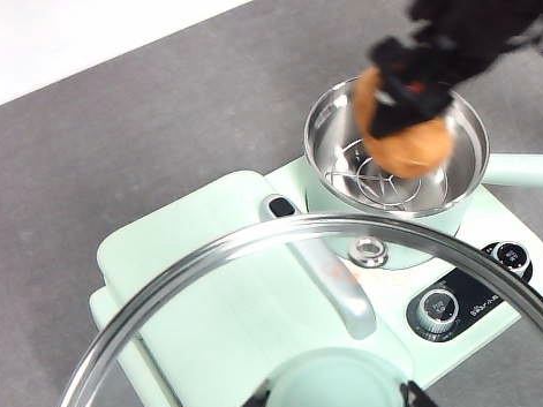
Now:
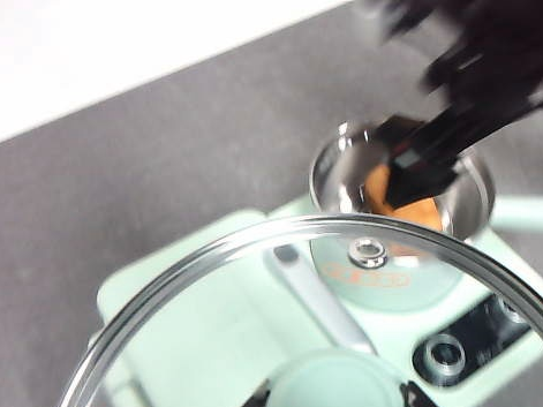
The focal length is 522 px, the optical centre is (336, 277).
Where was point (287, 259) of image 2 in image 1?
[283, 214]
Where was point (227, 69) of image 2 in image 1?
[222, 33]
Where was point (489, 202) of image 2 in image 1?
[482, 156]
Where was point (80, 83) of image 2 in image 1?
[74, 47]
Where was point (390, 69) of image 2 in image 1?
[385, 31]
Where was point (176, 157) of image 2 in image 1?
[172, 121]
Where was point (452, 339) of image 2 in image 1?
[445, 291]
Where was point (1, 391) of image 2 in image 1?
[5, 349]
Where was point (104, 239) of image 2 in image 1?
[102, 202]
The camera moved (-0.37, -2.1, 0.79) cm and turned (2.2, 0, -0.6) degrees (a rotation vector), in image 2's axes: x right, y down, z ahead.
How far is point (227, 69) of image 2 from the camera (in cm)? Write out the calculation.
Same point in image 1: (222, 33)
Lens distortion: small
With the camera's turn undone = (222, 33) rotated by (-2.2, 0, 0.6) degrees = (226, 56)
Parallax in y = 56 - 69 = -13 px
Pixels from centre = 56 - 277 = -221 px
Depth = (focal length * move down - pixels from centre * move ahead) / parallax = (522 * (-2.1) - (-221) * 0.79) / (-13) = (-1096.2 - (-174.59)) / (-13) = -921.61 / (-13) = 70.9 cm
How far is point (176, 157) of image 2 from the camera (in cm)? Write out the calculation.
Same point in image 1: (172, 121)
Lens distortion: small
With the camera's turn undone = (172, 121) rotated by (-2.2, 0, 0.6) degrees = (175, 141)
Parallax in y = 141 - 157 = -16 px
Pixels from centre = 141 - 277 = -136 px
Depth = (focal length * move down - pixels from centre * move ahead) / parallax = (522 * (-2.1) - (-136) * 0.79) / (-16) = (-1096.2 - (-107.44)) / (-16) = -988.76 / (-16) = 61.8 cm
